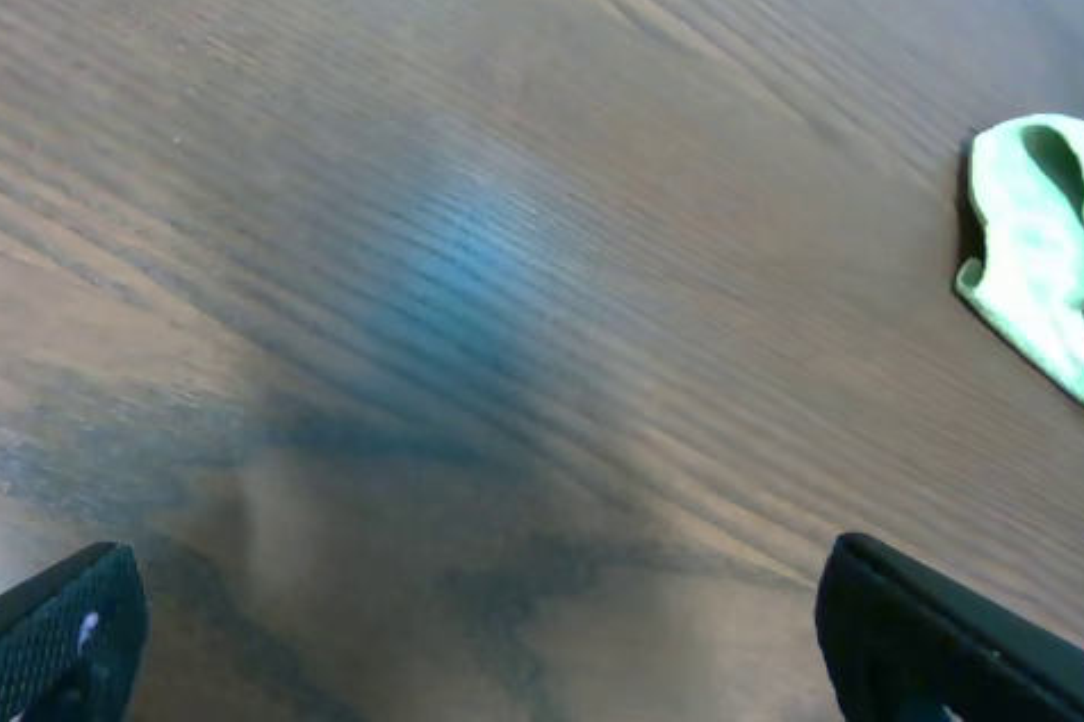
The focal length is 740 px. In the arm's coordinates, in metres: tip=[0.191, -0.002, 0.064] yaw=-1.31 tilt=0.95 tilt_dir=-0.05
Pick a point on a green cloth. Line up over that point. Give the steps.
Green cloth: pixel (1078, 185)
Spot straight below the gripper: (318, 605)
Gap right in the image ≈ 0.337 m
Gap up in the image ≈ 0.191 m
Image right, in the arm's axes = (cos(yaw), sin(yaw)) = (cos(-1.31), sin(-1.31)) = (0.258, -0.966)
Image up, in the arm's axes = (-sin(yaw), cos(yaw)) = (0.966, 0.258)
Move = gap right * image right + gap up * image up = 0.337 * (0.258, -0.966) + 0.191 * (0.966, 0.258) = (0.271, -0.276) m
Goal = tip + move = (0.191, -0.002) + (0.271, -0.276) = (0.462, -0.278) m
Length of the move = sqrt(0.271^2 + (-0.276)^2) = 0.387 m
Already lined up (within 0.02 m)? 0.387 >= 0.02, so no
